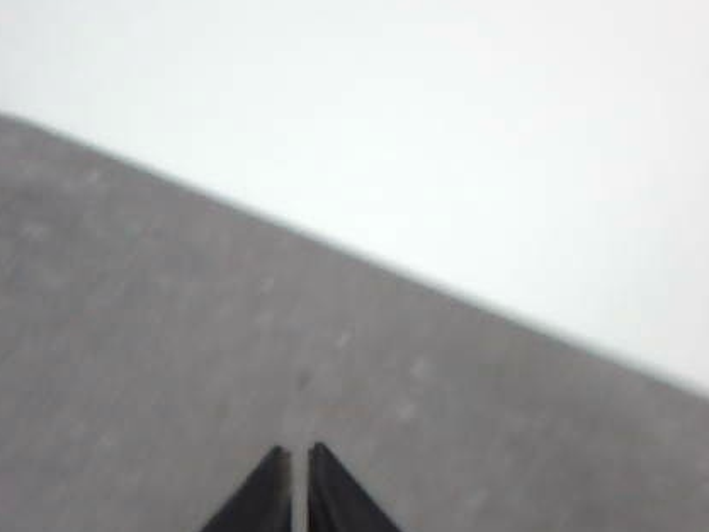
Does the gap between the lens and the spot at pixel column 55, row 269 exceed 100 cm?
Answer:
no
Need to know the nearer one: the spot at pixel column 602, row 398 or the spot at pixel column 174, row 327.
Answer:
the spot at pixel column 174, row 327
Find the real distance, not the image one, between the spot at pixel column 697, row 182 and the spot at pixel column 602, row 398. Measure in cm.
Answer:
22.2 cm
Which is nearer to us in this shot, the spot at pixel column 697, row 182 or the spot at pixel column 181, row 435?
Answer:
the spot at pixel column 181, row 435
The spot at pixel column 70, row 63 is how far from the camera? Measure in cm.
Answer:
67.9 cm
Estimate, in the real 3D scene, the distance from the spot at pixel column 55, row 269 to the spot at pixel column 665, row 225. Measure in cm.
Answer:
55.8 cm
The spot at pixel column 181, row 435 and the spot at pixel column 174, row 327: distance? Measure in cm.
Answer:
11.1 cm
